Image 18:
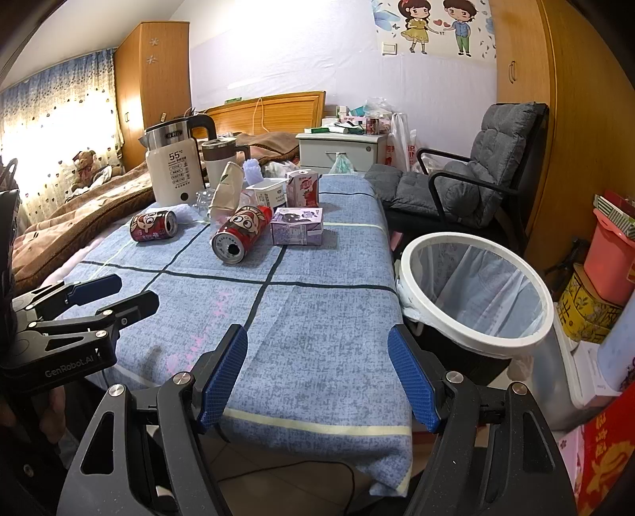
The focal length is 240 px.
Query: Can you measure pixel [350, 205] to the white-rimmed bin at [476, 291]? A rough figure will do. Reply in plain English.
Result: Around 11 inches, point to point.
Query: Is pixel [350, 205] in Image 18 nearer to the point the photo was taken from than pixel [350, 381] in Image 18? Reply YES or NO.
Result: NO
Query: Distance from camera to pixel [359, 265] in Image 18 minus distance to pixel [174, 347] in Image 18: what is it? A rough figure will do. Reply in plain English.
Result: Approximately 4 inches.
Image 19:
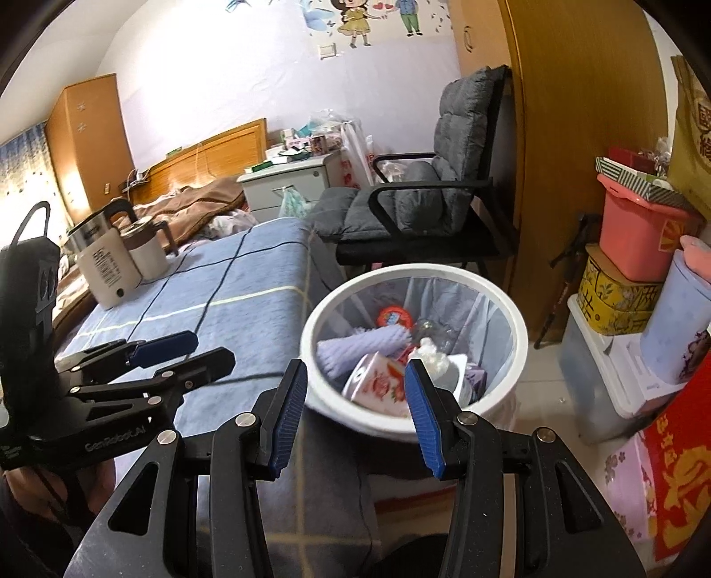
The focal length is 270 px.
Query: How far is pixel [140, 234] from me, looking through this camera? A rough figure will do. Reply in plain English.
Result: Pixel [140, 234] sits about 18 inches away.
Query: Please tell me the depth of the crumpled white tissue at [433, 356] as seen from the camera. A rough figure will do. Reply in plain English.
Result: I'd estimate 10 inches.
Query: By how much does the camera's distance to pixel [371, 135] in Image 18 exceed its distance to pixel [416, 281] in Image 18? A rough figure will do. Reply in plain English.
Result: About 25 inches further away.
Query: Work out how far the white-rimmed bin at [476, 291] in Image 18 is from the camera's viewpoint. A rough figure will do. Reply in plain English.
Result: The camera is 15 inches from the white-rimmed bin at [476, 291] in Image 18.
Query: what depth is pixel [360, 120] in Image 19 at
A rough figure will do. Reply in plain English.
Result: The depth is 46 inches.
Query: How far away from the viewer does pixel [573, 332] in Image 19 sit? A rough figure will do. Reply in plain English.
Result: Estimated at 25 inches.
